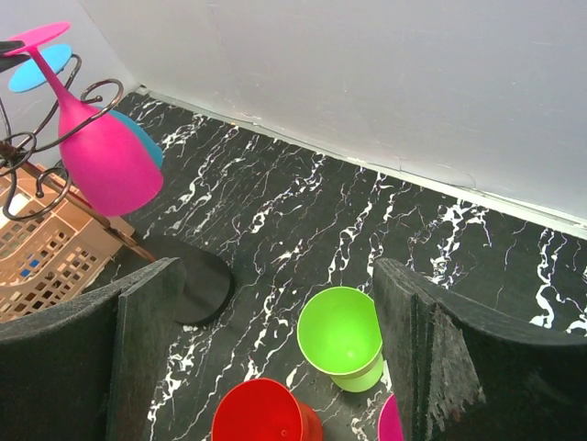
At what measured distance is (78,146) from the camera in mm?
338

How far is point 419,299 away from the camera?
0.323ft

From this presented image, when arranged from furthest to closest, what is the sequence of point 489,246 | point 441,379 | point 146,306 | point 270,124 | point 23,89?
point 270,124 > point 489,246 > point 23,89 > point 146,306 > point 441,379

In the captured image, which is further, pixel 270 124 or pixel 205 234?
pixel 270 124

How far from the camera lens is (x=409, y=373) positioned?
0.107m

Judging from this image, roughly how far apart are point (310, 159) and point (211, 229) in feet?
0.737

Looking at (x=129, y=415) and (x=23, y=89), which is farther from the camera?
(x=23, y=89)

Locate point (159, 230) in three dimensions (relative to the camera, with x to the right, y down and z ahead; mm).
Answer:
(-253, 12, 675)

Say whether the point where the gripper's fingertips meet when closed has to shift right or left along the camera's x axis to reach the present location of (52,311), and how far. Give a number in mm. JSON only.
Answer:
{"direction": "left", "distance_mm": 51}

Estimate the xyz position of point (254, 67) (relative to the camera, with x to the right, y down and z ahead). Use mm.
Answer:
(-72, -283, 653)

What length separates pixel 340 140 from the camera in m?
0.667

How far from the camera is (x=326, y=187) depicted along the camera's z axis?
639 millimetres

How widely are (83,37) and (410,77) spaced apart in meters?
0.768

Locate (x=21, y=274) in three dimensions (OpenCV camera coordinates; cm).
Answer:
(-47.5, 8.8, 62.2)

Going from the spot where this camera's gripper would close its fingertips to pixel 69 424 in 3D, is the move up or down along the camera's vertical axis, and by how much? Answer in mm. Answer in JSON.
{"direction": "down", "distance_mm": 25}

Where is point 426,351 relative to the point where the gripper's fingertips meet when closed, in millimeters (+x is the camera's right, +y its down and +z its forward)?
(43, 17, -55)

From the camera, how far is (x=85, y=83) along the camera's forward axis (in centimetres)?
87.2

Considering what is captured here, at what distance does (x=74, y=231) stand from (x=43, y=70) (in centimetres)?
41.6

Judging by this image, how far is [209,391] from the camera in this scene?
1.642ft

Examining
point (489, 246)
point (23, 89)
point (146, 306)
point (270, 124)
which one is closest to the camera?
point (146, 306)

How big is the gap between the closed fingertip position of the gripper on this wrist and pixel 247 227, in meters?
0.489

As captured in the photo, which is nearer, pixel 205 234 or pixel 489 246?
pixel 489 246

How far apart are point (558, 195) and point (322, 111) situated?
1.269ft

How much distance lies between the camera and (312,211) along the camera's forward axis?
620 mm

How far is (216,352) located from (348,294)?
26.0 centimetres

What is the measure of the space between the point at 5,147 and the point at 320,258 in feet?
1.348

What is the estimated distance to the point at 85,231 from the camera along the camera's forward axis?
0.598 m
